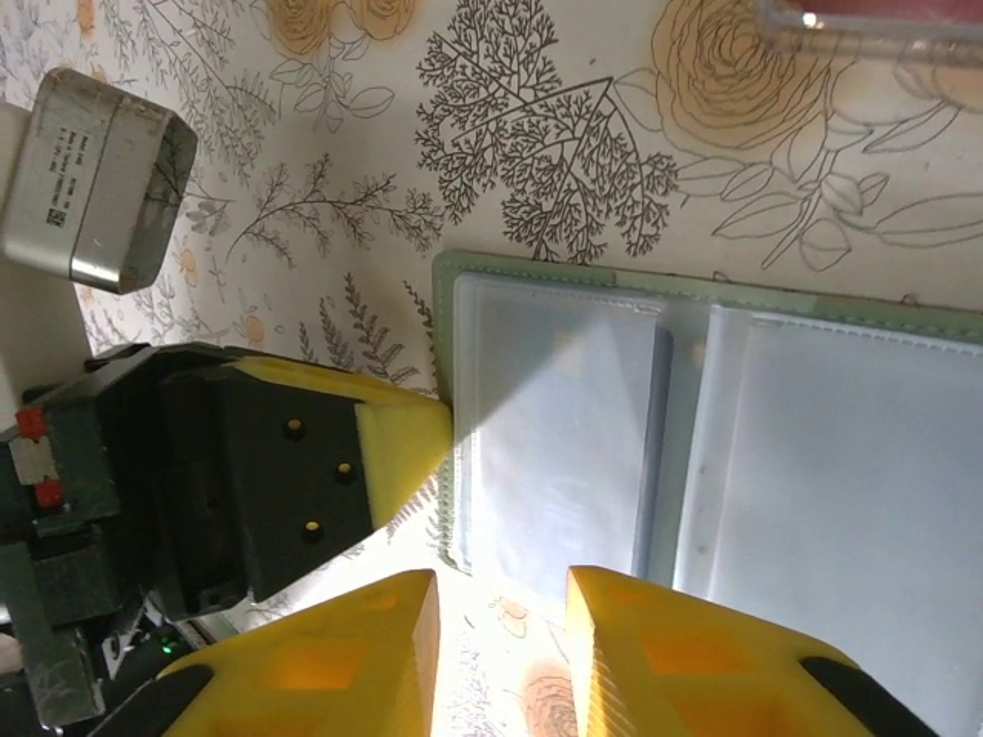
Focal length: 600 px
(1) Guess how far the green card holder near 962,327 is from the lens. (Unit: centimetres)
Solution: 10.5 centimeters.
